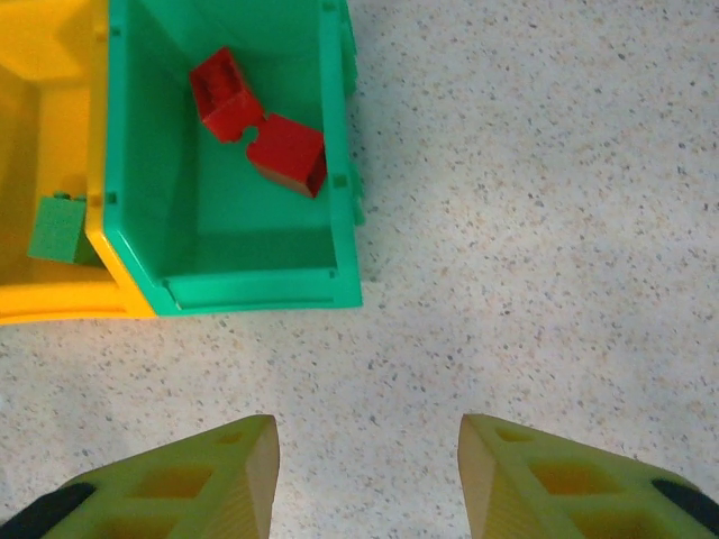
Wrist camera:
With respect to the picture, does the green lego located at (58, 240) head down or up to reach the yellow container located at (53, 39)? Answer in JSON.
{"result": "up"}
If the goal is clearance from the red lego located at (228, 106), is the correct sideways move for the gripper right or left? Answer in JSON.
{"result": "right"}
To bring the red lego located at (228, 106) to the green lego located at (58, 240), should the robot move it toward the left or the right side of the image? Answer in JSON.
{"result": "left"}
In the frame, are the jaws right or left of the yellow container located at (53, 39)? Answer in JSON.
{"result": "right"}
For reaching the green lego located at (58, 240), does the red lego located at (228, 106) go up or down in the picture? Answer in JSON.
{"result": "down"}
moving the gripper 0.092 m forward: do the fingertips end up short of the yellow container located at (53, 39)? Answer in JSON.
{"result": true}
